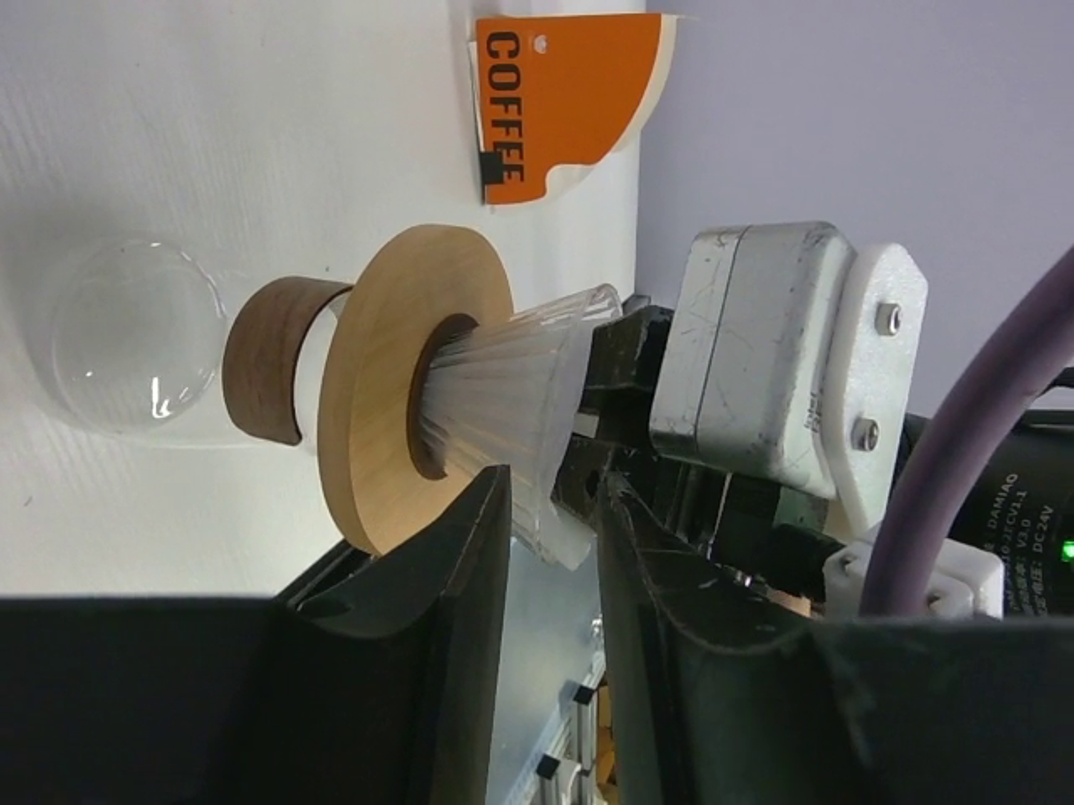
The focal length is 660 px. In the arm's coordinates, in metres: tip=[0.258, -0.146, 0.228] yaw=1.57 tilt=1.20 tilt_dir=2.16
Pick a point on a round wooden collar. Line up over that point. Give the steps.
Round wooden collar: at (433, 275)
Where the gripper would land: (24, 380)
Gap right in the picture ≈ 0.057 m
Gap up in the picture ≈ 0.037 m
Picture right, in the arm's axes = (cos(yaw), sin(yaw)) = (cos(1.57), sin(1.57)) = (0.001, 1.000)
Picture up, in the arm's axes = (-sin(yaw), cos(yaw)) = (-1.000, 0.001)
Move = gap right · picture right + gap up · picture up = 0.057 · (0.001, 1.000) + 0.037 · (-1.000, 0.001) = (-0.037, 0.057) m
Target = tip + move = (0.258, -0.146) + (-0.037, 0.057) = (0.221, -0.089) m
Distance to move = √((-0.037)² + 0.057²) = 0.068 m
Lined up before moving (within 0.02 m)? 0.068 ≥ 0.02, so no
